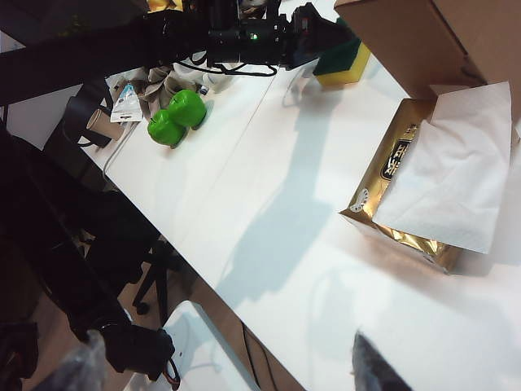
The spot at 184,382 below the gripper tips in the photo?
Yes.
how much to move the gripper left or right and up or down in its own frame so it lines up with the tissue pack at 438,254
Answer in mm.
To center the tissue pack at 438,254 on the tool axis, the gripper moves 141 mm right and 111 mm down.
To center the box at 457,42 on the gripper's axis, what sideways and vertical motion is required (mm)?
To line the gripper up with the box at 457,42 in its own frame, it should move 140 mm right and 35 mm up.
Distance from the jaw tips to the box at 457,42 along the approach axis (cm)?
22.2 cm forward.
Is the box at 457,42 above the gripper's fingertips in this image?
Yes.
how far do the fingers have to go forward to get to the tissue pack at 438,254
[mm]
165 mm more.
